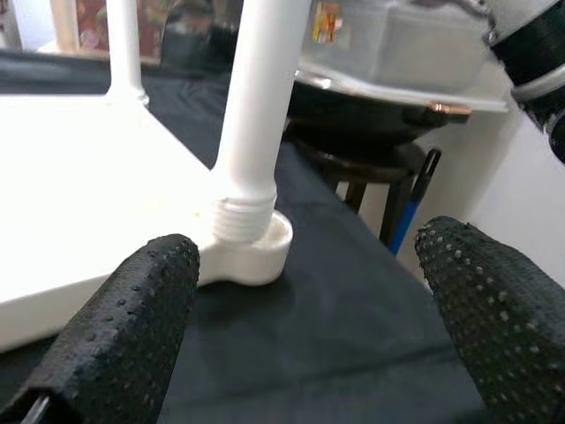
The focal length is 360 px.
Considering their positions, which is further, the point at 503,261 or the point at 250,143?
the point at 250,143

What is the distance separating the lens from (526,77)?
0.940ft

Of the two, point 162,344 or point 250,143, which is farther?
point 250,143

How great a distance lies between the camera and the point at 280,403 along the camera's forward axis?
0.700 feet

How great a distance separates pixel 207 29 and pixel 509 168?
747 millimetres

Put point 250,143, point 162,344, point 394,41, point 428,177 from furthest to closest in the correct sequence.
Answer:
1. point 428,177
2. point 394,41
3. point 250,143
4. point 162,344

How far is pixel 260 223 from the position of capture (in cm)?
27.2

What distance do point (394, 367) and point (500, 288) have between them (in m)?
0.203

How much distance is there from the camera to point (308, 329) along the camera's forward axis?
26.4 centimetres

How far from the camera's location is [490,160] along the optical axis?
739mm

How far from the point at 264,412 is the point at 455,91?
586 mm

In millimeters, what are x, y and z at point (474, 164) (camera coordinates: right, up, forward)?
(409, 103, 771)

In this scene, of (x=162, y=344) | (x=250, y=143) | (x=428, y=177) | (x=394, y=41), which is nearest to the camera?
(x=162, y=344)

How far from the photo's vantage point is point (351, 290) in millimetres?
308

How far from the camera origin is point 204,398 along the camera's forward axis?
20.9 cm

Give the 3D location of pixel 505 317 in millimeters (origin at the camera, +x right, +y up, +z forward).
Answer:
(40, -19, 65)

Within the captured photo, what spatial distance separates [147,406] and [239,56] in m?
0.198

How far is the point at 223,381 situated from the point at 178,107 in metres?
0.512

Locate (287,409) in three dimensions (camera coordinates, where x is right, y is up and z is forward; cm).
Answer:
(0.1, -11.7, 21.1)

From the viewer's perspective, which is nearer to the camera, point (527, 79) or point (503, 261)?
point (503, 261)

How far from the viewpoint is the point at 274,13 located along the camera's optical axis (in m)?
0.194

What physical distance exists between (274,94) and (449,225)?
0.159 metres

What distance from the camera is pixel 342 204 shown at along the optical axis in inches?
17.69
